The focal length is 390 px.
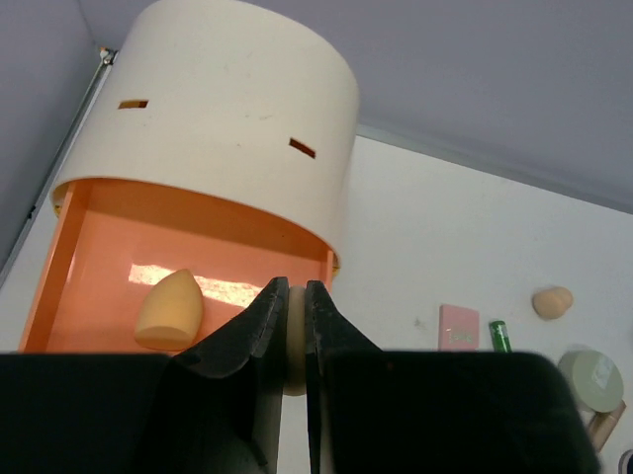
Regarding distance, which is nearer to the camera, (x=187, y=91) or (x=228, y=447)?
(x=228, y=447)

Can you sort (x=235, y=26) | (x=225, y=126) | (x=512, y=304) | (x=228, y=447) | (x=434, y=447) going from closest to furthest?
(x=434, y=447) < (x=228, y=447) < (x=225, y=126) < (x=235, y=26) < (x=512, y=304)

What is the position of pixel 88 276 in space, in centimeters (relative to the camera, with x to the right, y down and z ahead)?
(-15.5, 2.3, 26.5)

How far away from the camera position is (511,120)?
0.533 meters

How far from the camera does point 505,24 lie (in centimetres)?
40.3

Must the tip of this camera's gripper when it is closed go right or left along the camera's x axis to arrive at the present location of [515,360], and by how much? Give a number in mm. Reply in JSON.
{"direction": "right", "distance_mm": 23}

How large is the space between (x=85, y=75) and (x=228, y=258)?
0.416 m

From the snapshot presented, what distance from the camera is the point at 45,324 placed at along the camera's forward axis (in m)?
0.244

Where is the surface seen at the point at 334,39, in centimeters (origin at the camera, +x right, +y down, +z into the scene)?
(2.7, -24.4, 46.1)

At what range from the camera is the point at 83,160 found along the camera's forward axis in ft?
0.779

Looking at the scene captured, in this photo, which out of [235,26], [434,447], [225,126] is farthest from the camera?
[235,26]

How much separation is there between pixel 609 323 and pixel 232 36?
2.039 ft

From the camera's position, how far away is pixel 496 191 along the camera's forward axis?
0.592 meters

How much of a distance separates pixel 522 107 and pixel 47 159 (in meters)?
0.612

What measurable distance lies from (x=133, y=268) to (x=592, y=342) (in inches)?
23.56

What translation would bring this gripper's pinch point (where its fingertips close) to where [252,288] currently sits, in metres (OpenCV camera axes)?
(-0.039, 0.017, 0.138)

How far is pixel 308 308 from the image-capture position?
0.375 feet

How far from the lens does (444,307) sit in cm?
50.2

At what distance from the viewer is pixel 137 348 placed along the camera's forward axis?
25.9cm

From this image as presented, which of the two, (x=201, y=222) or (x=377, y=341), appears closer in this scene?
(x=201, y=222)

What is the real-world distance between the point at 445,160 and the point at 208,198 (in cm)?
42.5

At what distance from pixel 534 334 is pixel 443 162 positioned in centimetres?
27.7

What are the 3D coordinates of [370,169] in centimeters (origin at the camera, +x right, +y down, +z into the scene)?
(8.3, -10.6, 55.8)

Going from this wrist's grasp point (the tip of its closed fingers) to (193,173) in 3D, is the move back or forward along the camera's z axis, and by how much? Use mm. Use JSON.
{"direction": "forward", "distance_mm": 78}

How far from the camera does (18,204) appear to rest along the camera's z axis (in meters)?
0.445

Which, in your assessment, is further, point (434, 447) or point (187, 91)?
point (187, 91)

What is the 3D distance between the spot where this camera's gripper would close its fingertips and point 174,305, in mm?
128
